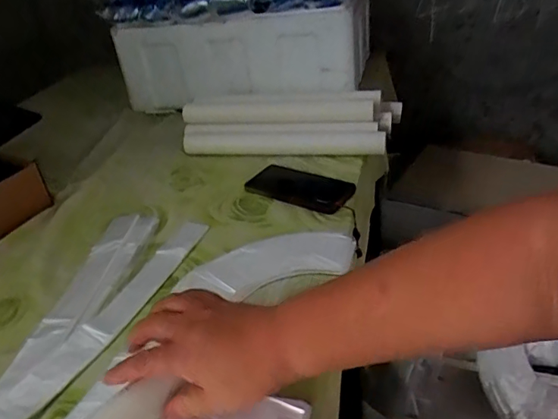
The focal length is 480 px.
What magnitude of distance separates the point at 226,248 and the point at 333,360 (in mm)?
318

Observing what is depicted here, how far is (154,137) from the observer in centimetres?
100.5

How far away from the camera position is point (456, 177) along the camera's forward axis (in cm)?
136.3

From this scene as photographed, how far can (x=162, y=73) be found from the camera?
1009 millimetres

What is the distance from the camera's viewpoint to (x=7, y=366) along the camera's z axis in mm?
501

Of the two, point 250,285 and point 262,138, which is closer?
point 250,285

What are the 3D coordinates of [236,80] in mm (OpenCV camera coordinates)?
(-88, -264, 977)

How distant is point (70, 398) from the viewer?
0.460 meters

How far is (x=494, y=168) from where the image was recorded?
134.3cm

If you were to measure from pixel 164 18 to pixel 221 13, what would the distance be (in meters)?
0.111

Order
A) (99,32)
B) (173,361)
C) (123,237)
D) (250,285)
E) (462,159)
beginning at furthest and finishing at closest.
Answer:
(462,159) > (99,32) > (123,237) > (250,285) > (173,361)

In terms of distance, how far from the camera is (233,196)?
2.435ft

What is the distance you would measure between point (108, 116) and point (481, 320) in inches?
36.33

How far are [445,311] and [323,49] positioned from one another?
714mm

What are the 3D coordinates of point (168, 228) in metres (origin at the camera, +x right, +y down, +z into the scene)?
(-0.157, 0.027, 0.682)

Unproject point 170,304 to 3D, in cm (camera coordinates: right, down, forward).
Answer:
(-9.8, 8.5, 42.8)

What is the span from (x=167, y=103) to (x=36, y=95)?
1.116 feet

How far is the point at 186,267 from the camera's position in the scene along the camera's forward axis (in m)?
0.615

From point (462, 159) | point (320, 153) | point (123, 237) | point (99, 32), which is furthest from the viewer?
point (462, 159)

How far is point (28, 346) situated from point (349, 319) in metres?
0.370

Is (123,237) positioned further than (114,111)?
No

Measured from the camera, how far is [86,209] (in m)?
0.736

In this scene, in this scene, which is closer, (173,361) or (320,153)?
(173,361)
